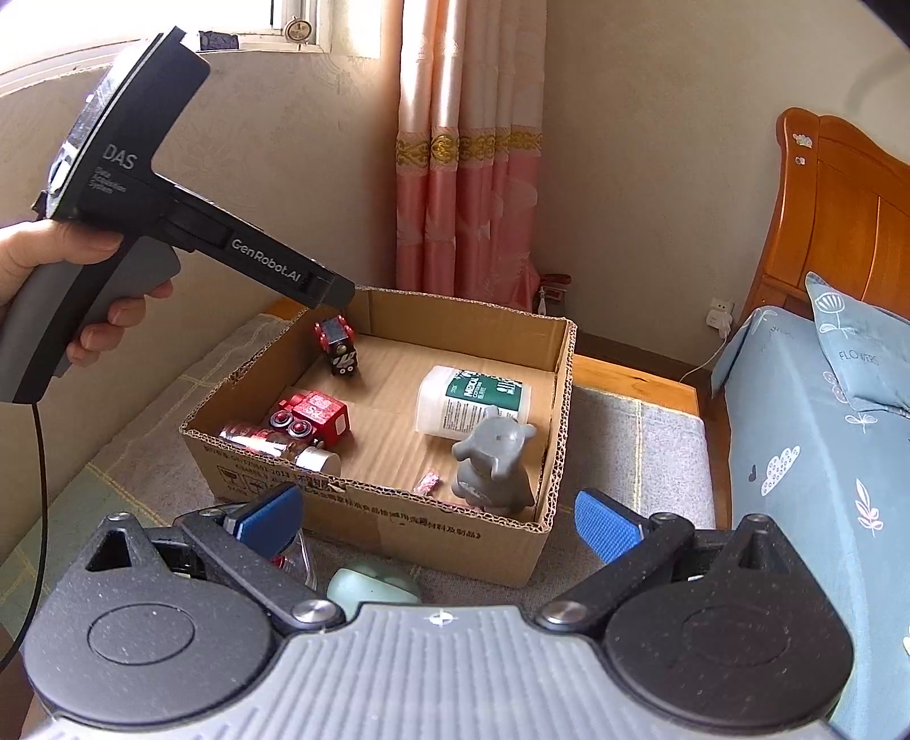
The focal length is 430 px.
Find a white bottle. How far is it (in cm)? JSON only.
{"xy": [453, 399], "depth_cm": 31.4}
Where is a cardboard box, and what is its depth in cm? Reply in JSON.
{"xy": [371, 510], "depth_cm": 24.1}
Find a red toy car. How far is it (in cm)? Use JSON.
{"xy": [333, 335], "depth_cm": 38.4}
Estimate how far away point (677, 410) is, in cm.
41.1
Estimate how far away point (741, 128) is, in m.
0.831
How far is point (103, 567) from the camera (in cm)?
6.3
